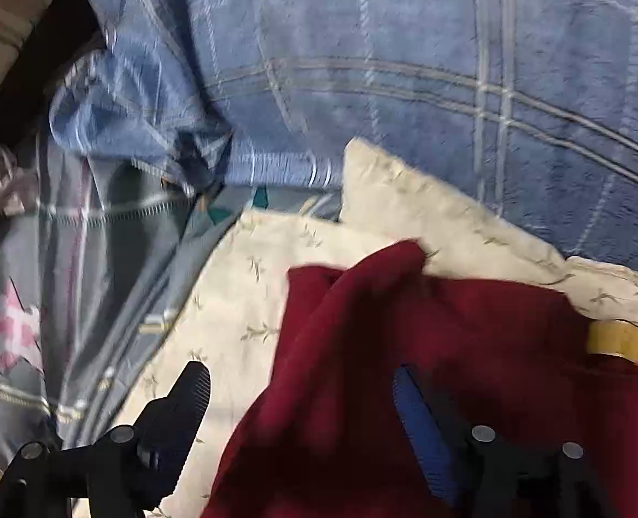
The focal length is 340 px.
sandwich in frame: no
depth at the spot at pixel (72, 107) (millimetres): 270
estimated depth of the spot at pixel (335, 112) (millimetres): 203
